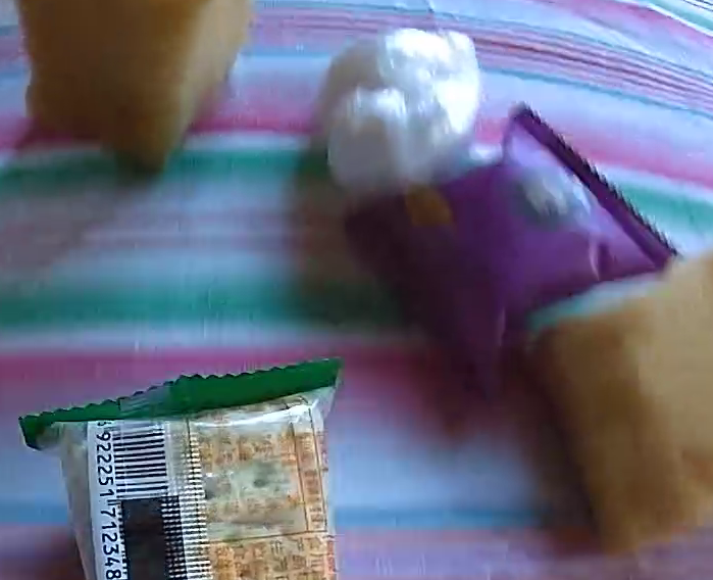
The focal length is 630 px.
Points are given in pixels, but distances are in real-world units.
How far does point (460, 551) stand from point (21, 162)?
0.16 meters

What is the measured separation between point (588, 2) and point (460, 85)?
151 millimetres

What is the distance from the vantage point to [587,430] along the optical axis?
0.13 metres

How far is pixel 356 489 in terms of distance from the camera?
13.0 cm

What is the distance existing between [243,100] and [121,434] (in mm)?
122

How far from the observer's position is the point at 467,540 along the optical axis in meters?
0.13

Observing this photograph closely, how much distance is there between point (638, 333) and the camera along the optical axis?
0.13 m

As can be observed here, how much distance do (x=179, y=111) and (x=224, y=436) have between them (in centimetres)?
10.0

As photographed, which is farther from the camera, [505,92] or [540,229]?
[505,92]

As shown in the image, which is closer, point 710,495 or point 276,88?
point 710,495

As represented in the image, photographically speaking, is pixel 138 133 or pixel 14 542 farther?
pixel 138 133

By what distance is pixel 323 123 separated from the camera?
155 millimetres

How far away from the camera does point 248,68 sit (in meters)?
0.19

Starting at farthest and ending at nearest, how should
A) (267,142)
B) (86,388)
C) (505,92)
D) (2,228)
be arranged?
1. (505,92)
2. (267,142)
3. (2,228)
4. (86,388)

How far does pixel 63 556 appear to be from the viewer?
0.368 ft

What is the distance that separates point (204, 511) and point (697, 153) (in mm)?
213

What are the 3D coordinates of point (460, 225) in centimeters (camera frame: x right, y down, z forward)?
(2.3, -1.5, 13.9)

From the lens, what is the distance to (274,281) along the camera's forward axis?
15.4cm

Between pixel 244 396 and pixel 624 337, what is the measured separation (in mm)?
80

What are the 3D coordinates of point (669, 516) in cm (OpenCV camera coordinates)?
(6.9, 4.2, 11.6)

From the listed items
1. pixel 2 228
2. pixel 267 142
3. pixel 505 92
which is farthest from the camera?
pixel 505 92

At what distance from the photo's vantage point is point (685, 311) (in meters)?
0.13

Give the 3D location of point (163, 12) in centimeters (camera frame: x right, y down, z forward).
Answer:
(-3.9, -6.5, 12.8)
